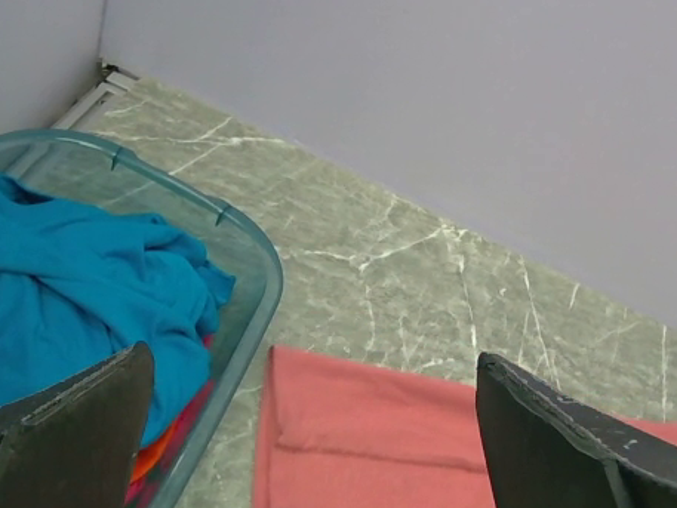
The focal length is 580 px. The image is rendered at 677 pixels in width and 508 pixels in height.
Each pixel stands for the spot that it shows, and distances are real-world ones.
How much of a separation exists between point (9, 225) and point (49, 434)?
0.304 meters

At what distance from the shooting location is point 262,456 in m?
0.441

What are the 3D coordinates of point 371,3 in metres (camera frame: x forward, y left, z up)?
(0.618, -0.034, 0.259)

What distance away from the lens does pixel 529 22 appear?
599 mm

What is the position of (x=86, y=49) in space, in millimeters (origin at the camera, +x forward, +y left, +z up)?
(666, 284, 230)

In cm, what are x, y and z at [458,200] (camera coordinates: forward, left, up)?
(74.7, -15.3, 6.7)

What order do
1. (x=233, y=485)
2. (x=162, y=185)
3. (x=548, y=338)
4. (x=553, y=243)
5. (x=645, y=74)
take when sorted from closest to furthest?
1. (x=233, y=485)
2. (x=162, y=185)
3. (x=645, y=74)
4. (x=548, y=338)
5. (x=553, y=243)

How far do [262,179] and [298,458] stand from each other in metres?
0.331

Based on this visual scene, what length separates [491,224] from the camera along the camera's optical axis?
0.761m

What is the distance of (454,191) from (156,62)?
0.394 meters

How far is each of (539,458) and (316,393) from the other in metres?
0.412

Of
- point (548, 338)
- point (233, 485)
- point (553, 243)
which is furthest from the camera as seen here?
point (553, 243)

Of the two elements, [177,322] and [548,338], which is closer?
[177,322]

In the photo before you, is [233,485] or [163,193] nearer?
[233,485]

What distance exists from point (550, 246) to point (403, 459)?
15.90 inches

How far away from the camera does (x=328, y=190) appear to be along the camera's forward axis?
70.3 centimetres

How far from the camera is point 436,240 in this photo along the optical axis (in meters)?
0.725

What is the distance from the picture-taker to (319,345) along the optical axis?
53.7 cm

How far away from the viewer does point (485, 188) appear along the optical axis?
729 mm

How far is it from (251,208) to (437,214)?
10.36 inches

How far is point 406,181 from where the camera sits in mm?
743

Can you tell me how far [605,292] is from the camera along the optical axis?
80.0cm

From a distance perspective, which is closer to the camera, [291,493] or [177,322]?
[177,322]
